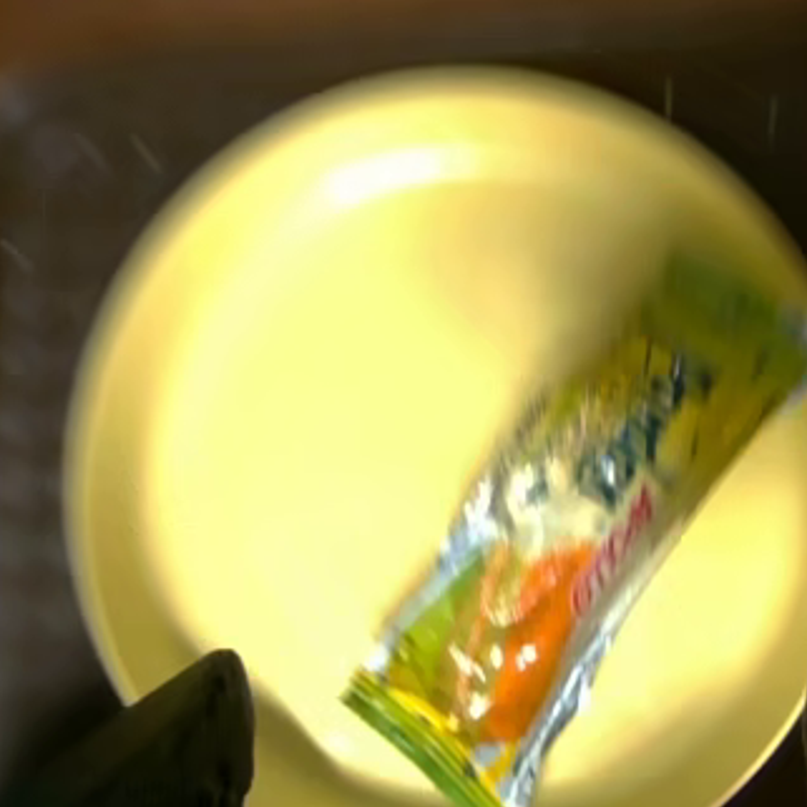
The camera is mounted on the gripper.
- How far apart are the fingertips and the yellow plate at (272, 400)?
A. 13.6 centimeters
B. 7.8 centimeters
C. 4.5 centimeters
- A
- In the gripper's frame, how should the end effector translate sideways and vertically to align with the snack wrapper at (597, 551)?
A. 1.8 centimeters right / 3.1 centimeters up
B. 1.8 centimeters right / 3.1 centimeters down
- B
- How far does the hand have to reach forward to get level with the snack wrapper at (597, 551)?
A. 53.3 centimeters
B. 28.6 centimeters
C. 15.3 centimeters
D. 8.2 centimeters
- D
